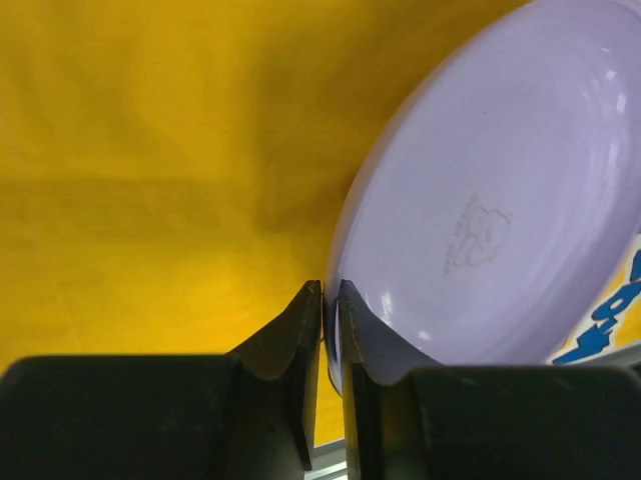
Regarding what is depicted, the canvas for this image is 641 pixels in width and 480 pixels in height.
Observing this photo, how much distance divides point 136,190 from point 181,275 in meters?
0.043

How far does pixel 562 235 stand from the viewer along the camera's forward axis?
223 millimetres

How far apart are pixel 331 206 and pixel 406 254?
4.2 centimetres

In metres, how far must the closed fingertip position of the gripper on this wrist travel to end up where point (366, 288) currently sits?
0.034

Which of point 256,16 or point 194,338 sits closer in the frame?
point 256,16

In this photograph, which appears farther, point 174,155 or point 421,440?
point 174,155

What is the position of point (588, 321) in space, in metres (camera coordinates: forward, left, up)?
(0.330, -0.224, -0.069)

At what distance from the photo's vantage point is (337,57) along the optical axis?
147 millimetres

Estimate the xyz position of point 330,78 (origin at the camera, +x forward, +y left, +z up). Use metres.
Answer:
(0.150, -0.002, 0.062)

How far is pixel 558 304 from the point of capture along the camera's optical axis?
0.236 meters

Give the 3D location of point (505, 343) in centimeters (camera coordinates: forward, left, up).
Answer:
(23.8, -11.0, -6.3)

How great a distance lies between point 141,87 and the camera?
13.0 cm

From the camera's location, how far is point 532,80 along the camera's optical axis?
165 millimetres

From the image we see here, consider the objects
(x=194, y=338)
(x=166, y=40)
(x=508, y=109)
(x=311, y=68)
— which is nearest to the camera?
(x=166, y=40)

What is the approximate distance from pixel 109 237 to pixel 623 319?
41.7cm

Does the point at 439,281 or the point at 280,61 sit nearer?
the point at 280,61

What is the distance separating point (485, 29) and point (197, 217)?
0.467 ft

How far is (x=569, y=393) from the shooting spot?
32 mm

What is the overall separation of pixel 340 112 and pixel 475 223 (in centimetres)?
8.8

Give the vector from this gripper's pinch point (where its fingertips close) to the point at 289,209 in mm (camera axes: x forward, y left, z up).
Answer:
(23, 17, 33)

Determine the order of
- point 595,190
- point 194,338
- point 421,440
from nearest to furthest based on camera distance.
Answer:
point 421,440
point 194,338
point 595,190

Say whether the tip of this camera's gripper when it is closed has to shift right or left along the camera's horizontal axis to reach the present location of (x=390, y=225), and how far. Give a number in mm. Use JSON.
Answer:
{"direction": "right", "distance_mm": 27}

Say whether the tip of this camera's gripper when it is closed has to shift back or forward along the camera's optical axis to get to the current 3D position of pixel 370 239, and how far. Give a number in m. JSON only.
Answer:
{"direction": "forward", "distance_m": 0.020}

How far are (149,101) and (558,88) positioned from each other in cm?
16.9

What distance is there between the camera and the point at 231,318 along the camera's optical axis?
0.192 metres

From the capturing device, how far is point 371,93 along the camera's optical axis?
0.159 meters

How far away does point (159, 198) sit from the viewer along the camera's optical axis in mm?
150
